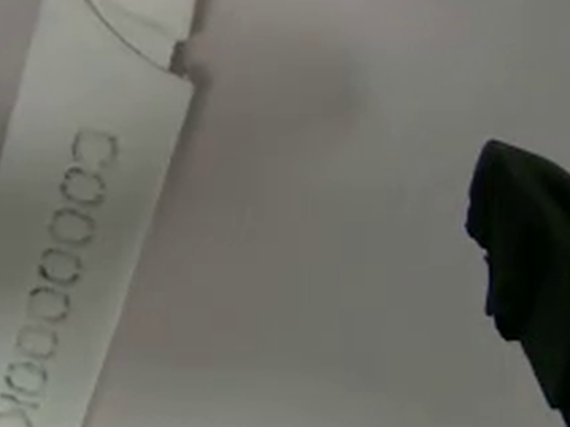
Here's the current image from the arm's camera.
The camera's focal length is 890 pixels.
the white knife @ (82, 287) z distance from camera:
17 centimeters
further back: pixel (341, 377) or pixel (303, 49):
pixel (341, 377)
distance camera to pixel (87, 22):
15 centimeters
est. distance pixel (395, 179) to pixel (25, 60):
8 centimeters
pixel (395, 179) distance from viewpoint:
18 centimeters
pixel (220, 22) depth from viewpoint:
16 centimeters
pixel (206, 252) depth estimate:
18 centimeters
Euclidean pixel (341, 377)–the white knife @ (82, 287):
6 centimeters
